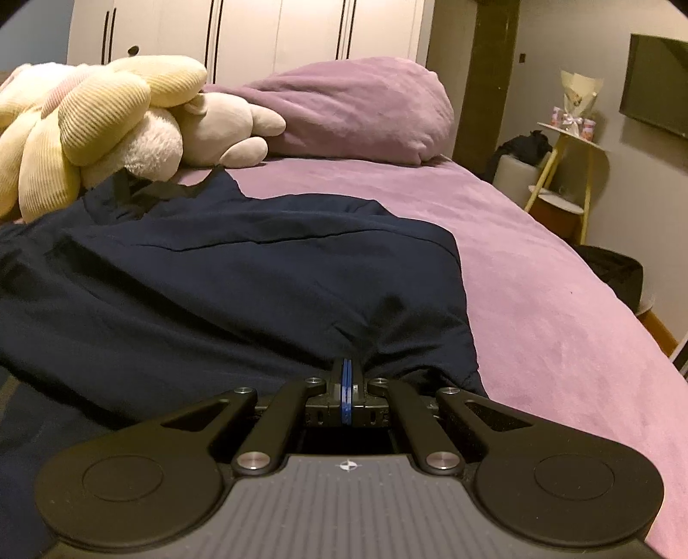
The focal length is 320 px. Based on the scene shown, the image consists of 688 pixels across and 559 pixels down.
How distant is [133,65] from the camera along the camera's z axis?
0.333m

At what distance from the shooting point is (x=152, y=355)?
13.7 cm

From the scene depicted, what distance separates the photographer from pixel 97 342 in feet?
0.442

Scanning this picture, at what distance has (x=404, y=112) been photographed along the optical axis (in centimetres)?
55.2

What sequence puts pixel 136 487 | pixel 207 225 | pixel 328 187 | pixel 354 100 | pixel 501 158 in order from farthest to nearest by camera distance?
pixel 501 158, pixel 354 100, pixel 328 187, pixel 207 225, pixel 136 487

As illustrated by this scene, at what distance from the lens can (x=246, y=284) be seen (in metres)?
0.168

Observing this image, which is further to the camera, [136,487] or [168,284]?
[168,284]

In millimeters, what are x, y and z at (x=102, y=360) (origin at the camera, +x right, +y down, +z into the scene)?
(-127, 35, 128)

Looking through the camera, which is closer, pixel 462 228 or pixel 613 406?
pixel 613 406

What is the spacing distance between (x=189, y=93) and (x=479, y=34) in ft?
11.063

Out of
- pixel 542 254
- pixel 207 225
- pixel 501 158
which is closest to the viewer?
pixel 207 225

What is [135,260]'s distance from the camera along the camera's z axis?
17.7cm

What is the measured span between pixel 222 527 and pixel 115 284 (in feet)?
0.613

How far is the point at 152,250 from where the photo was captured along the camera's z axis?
19.3 centimetres

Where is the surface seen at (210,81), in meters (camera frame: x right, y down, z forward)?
(-0.816, -1.253, 1.466)

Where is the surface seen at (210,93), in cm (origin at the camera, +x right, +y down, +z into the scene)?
(-25.5, -37.1, 47.3)

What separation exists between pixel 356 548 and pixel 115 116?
1.577 feet

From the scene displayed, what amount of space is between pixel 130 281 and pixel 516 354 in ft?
0.810

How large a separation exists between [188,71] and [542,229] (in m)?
0.601

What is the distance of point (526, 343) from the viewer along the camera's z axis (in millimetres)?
196

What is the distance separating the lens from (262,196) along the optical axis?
0.377m

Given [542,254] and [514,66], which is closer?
[542,254]

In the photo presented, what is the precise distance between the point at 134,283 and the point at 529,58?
290.3cm
